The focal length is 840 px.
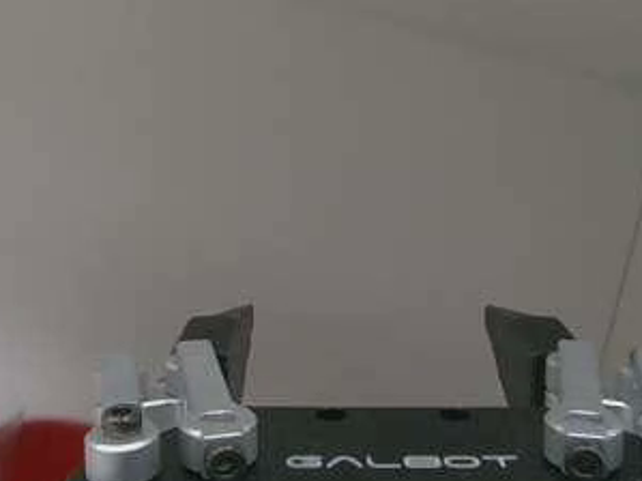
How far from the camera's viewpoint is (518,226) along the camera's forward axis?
39.3 centimetres

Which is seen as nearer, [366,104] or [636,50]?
[636,50]

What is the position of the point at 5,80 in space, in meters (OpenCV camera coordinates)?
(-0.145, -0.074, 0.383)

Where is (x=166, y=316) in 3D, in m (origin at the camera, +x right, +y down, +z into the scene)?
(-0.071, 0.034, 0.396)

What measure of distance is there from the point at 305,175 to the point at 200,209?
0.05 metres

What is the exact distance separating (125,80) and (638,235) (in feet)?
0.81

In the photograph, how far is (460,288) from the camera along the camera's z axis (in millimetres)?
397

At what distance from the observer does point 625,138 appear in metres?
0.39

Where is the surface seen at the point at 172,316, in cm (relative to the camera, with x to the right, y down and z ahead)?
(-6.8, 3.4, 39.6)

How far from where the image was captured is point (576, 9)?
270 millimetres

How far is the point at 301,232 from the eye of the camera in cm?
39.3

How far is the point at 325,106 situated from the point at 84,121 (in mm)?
111

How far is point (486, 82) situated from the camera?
38.5 centimetres

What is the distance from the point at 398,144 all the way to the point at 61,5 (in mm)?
168

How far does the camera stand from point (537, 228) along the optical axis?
0.39 meters

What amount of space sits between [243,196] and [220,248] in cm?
2.6

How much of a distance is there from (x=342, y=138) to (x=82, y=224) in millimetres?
126

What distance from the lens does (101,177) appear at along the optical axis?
0.39 metres

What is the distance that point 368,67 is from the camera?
1.259 feet
